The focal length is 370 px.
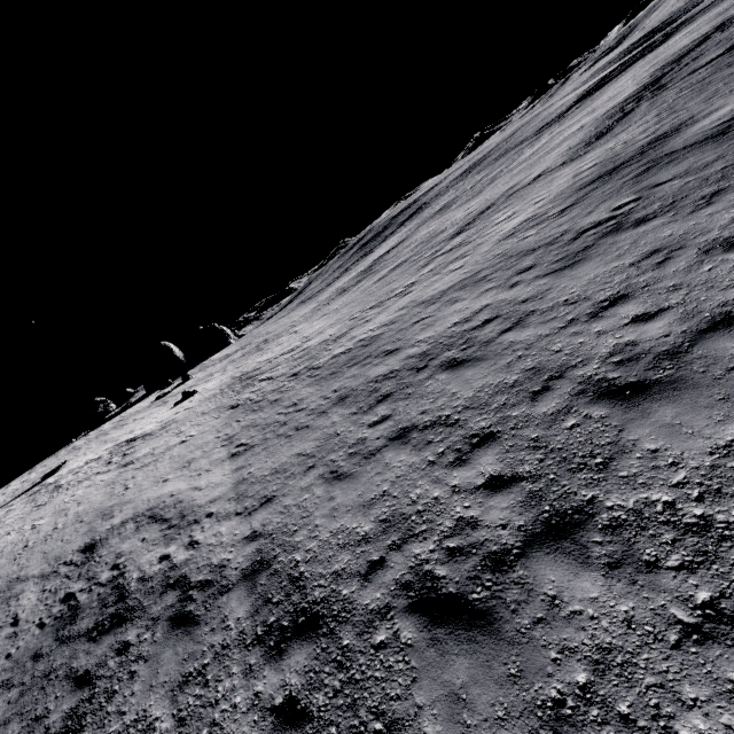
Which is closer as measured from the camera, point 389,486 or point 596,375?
point 596,375

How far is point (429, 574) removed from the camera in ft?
16.7

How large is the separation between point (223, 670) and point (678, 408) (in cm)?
777

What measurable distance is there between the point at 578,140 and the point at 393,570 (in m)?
28.3

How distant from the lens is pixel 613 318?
712 cm

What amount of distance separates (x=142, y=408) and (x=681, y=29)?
228 ft

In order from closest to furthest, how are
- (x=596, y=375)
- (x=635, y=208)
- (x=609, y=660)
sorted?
1. (x=609, y=660)
2. (x=596, y=375)
3. (x=635, y=208)

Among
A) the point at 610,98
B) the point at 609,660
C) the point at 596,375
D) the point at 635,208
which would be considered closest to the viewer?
the point at 609,660

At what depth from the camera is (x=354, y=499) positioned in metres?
7.41

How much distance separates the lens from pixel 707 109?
1362cm

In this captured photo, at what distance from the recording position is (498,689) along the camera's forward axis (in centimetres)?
366

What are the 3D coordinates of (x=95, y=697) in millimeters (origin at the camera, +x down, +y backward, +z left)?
(6191, -6867, 5075)

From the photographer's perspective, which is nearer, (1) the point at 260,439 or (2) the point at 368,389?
(2) the point at 368,389

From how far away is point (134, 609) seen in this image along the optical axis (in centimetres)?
850

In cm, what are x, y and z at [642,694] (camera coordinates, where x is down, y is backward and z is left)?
(273, -306, -230)

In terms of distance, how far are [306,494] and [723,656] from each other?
712 centimetres

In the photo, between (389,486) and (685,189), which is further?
(685,189)

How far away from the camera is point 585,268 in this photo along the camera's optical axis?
9.41m

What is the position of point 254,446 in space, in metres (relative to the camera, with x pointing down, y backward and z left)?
(2.85, -13.10, 4.03)

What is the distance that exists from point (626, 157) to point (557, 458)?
15.6 meters

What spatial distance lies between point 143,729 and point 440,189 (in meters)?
70.1

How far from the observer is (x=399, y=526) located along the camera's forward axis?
20.1ft

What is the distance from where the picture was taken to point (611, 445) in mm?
5008
